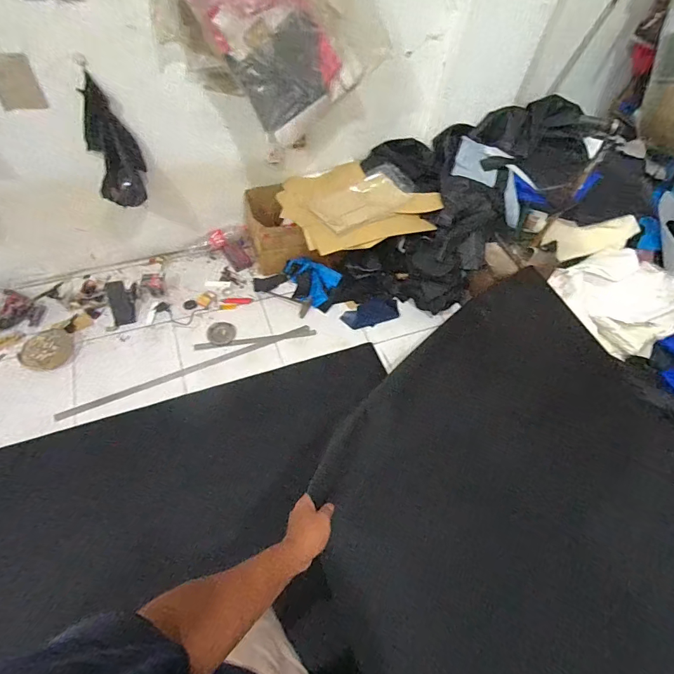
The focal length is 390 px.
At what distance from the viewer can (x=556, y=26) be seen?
1649mm

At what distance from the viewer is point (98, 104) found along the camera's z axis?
1297mm

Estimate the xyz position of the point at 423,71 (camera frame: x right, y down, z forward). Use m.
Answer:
(0.363, -1.112, 1.635)

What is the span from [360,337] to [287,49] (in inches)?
41.90

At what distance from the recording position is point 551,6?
5.140ft

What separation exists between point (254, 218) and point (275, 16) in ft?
2.440

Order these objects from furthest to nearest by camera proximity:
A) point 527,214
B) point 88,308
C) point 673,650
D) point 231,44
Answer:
point 527,214 > point 88,308 > point 231,44 > point 673,650

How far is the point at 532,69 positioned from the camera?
1.771 m

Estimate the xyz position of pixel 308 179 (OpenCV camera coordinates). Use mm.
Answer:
(-136, -742, 1837)

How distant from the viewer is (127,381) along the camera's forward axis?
1515 mm

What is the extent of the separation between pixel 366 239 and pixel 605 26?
4.840 feet

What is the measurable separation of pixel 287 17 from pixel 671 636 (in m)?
1.864

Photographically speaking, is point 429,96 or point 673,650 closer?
point 673,650

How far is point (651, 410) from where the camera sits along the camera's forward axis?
1.643 m

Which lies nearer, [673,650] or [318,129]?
[673,650]

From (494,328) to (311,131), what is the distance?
1.170 m

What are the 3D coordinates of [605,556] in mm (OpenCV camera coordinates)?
(649, 531, 942)

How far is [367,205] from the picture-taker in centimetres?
172.8

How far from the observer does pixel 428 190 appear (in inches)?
69.11

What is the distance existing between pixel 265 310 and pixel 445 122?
121.7 centimetres

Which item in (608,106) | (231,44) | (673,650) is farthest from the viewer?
(608,106)

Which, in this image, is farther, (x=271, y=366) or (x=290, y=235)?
(x=290, y=235)

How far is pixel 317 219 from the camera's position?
1.705 m
